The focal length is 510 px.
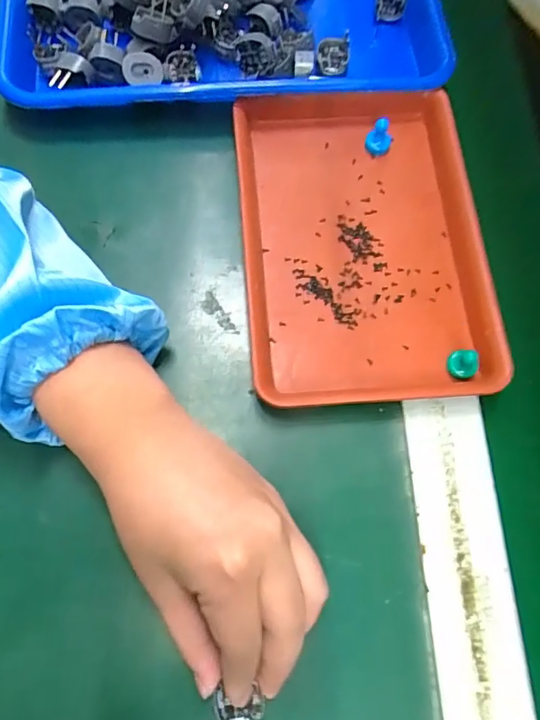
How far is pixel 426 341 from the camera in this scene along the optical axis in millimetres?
335

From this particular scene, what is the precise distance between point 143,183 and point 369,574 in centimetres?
30.4

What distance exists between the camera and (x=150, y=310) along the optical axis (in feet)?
0.924

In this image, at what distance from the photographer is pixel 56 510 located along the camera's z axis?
28.7cm

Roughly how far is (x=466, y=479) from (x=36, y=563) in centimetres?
25.2

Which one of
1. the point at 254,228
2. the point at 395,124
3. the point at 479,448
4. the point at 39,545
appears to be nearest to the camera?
the point at 39,545

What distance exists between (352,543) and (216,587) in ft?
0.352

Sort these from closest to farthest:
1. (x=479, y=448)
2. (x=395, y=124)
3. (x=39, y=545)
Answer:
(x=39, y=545), (x=479, y=448), (x=395, y=124)

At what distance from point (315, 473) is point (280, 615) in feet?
0.292

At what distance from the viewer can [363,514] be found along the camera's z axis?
30.0 cm

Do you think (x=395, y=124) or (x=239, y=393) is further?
(x=395, y=124)

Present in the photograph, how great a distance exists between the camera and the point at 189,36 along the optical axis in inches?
15.00

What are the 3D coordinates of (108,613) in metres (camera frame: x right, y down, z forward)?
(-0.088, 0.138, 0.276)

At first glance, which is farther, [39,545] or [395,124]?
[395,124]

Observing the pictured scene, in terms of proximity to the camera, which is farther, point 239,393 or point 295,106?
point 295,106

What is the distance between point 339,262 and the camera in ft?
1.142

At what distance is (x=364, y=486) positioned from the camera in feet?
0.999

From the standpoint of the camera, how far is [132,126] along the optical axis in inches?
15.05

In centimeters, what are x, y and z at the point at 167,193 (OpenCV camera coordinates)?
(-7.5, -12.2, 36.9)

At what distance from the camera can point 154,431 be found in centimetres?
26.0

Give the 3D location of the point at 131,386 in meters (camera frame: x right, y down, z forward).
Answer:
(-0.073, 0.014, 0.268)

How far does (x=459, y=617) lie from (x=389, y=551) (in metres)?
0.050

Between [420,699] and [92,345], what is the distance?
0.826ft
